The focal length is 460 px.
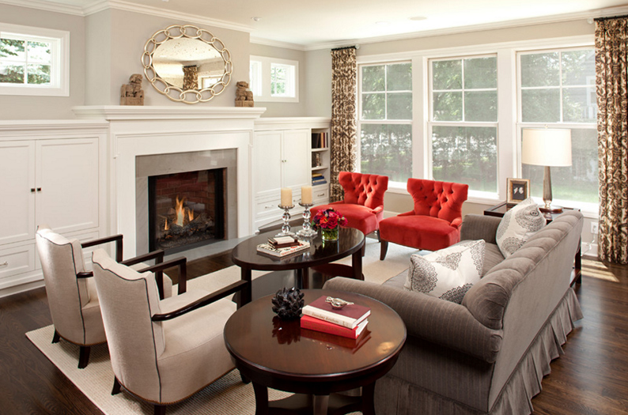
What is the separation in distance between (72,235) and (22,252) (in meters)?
0.42

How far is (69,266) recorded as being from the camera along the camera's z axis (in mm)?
2613

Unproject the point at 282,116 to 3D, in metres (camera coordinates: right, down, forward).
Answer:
(-0.48, -1.39, 7.01)

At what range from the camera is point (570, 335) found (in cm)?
318

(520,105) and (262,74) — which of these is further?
(262,74)

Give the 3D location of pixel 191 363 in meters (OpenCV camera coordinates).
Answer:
(-0.60, 0.76, 2.24)

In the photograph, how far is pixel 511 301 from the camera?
1922mm

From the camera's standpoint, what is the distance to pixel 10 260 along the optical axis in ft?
12.7

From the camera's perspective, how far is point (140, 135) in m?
4.50

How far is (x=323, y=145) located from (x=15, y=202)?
4217 millimetres

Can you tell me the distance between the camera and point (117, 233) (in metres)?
4.42

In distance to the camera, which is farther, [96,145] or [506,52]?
[506,52]

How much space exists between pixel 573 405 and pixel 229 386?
1838 millimetres

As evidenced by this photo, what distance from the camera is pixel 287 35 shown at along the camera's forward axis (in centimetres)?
619

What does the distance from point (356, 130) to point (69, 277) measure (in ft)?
16.3

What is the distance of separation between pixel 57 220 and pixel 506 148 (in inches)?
194

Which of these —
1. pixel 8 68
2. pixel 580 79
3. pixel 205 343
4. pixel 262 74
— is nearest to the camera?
pixel 205 343

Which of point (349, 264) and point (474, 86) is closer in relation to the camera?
point (349, 264)

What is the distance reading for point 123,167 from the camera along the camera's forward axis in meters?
4.40

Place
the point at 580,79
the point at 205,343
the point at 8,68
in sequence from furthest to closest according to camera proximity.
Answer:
the point at 580,79, the point at 8,68, the point at 205,343

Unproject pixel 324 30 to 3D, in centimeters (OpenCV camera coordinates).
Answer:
(14, -227, 587)

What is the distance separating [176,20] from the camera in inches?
191

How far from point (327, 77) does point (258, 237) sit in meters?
4.00
